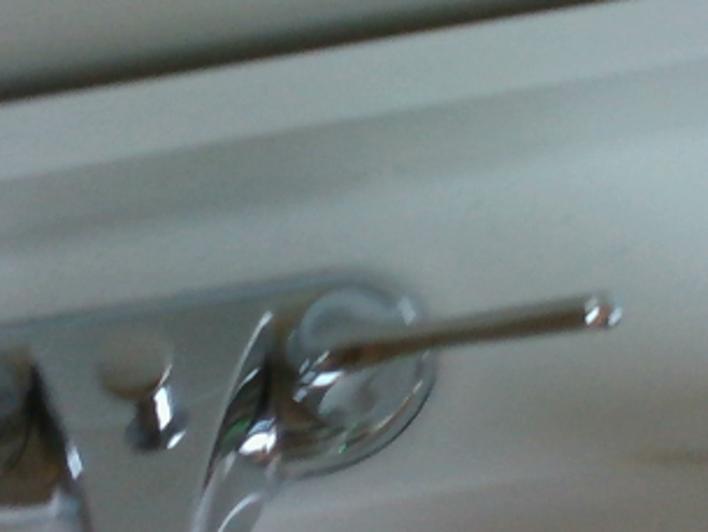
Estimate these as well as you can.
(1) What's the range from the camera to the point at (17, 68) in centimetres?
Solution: 40.9 centimetres
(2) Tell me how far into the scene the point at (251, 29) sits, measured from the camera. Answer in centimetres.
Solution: 40.9 centimetres
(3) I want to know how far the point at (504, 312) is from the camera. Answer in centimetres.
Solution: 40.4 centimetres
